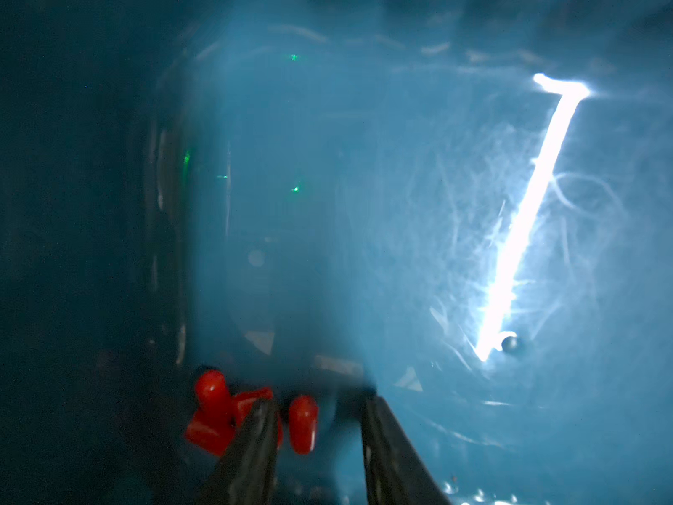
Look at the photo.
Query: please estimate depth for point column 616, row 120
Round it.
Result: ~7 centimeters
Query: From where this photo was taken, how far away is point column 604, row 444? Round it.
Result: ~10 centimeters
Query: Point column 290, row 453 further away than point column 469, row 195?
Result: yes
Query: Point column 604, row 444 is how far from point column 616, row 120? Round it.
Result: ~10 centimeters
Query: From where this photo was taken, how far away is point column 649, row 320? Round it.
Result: ~9 centimeters
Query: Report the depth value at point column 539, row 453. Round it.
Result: ~10 centimeters
